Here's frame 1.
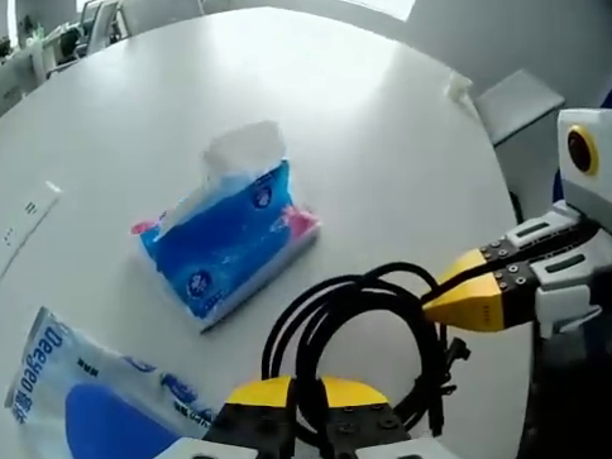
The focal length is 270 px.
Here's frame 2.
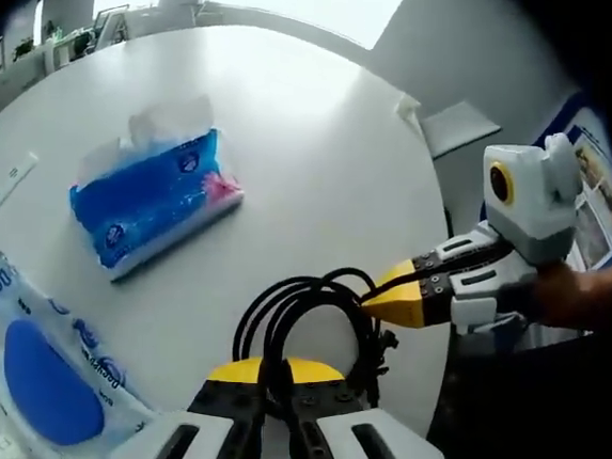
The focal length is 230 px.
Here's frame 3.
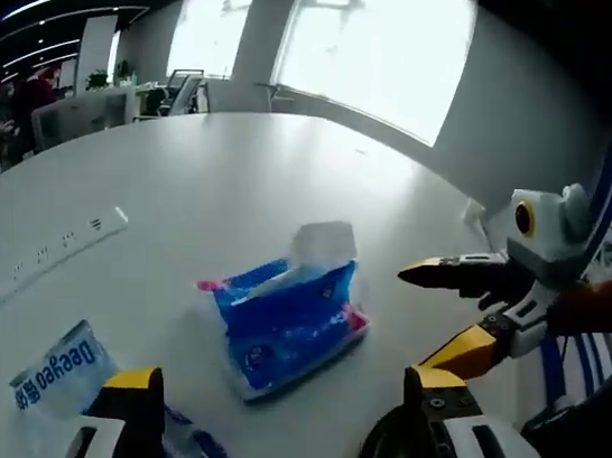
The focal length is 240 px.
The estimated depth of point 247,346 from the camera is 14.4 cm.
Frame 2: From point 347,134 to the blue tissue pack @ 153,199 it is 30.9 cm.
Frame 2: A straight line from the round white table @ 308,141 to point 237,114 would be 10.9 cm long.
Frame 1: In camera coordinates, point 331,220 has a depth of 26.0 cm.
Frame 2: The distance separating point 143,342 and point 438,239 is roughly 37.6 cm.
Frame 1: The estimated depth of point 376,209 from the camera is 27.8 cm.
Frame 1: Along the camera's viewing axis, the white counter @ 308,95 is 40.2 cm out.
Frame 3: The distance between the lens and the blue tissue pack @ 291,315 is 16.3 cm.
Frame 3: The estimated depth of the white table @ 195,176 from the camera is 36.8 cm.
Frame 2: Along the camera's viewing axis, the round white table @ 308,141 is 29.8 cm out.
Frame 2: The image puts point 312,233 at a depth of 21.9 cm.
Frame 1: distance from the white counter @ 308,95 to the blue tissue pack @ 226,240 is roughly 32.0 cm
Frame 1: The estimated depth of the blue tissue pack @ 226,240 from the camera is 18.5 cm.
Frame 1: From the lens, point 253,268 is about 19.1 cm away.
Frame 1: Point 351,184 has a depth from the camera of 29.4 cm.
